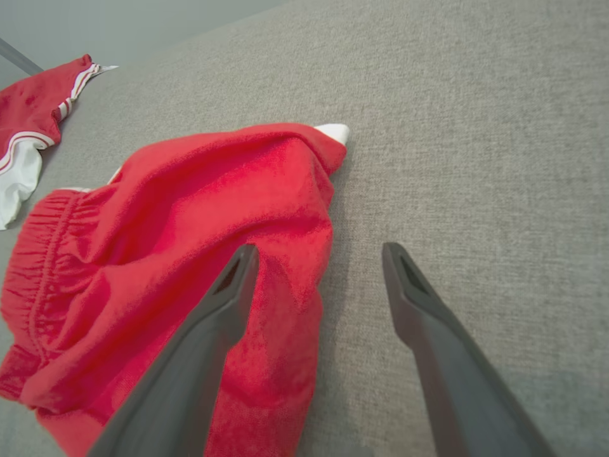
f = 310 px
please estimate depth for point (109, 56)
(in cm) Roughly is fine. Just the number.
73
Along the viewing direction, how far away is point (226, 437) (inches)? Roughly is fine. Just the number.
4
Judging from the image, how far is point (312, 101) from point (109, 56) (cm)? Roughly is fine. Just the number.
81
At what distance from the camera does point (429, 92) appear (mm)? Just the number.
147
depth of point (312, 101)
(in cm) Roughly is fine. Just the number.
18
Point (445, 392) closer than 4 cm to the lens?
no
